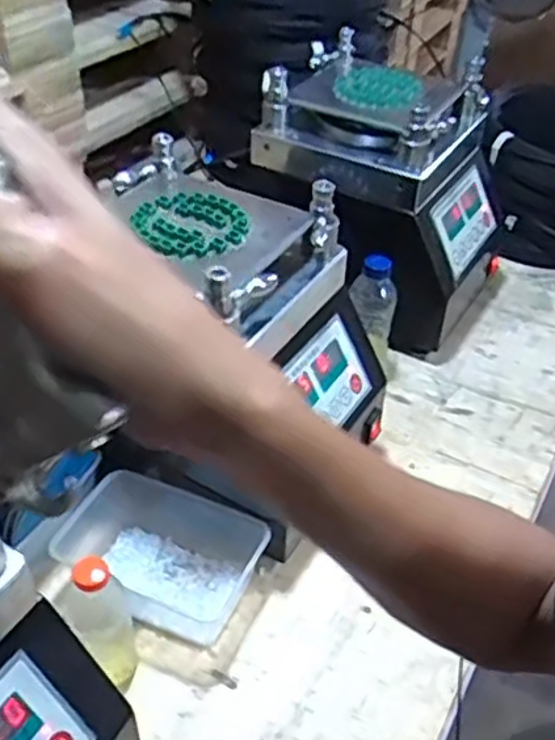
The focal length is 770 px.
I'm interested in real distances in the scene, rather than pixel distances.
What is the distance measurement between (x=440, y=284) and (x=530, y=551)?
618mm

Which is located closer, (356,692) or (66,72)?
(356,692)

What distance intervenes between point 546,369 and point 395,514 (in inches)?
30.85

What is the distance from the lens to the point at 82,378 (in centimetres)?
23.8

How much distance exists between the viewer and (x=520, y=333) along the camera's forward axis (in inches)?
42.64

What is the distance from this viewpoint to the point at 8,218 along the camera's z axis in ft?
0.727

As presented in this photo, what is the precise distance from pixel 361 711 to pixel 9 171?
21.59 inches

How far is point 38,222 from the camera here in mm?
227

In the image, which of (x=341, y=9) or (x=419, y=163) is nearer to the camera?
(x=419, y=163)

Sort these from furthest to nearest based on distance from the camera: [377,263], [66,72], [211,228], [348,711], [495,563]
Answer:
[66,72]
[377,263]
[211,228]
[348,711]
[495,563]

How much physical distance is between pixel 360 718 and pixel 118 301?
520 mm

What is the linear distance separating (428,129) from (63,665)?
27.06 inches

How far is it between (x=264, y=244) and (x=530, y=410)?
0.452 metres

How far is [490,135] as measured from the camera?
1177 mm

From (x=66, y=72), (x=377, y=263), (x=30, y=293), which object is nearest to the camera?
(x=30, y=293)

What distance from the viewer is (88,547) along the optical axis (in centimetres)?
76.0

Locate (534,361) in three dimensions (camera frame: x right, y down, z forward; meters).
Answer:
(0.346, -0.009, 1.037)

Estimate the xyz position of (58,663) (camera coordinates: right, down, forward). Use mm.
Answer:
(-142, 190, 481)

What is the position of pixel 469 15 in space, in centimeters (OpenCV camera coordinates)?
(48.1, -87.5, 205.5)

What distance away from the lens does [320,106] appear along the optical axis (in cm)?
95.3

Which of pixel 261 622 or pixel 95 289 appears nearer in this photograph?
pixel 95 289

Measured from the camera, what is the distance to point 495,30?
2.182 metres

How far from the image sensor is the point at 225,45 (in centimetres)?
127.4
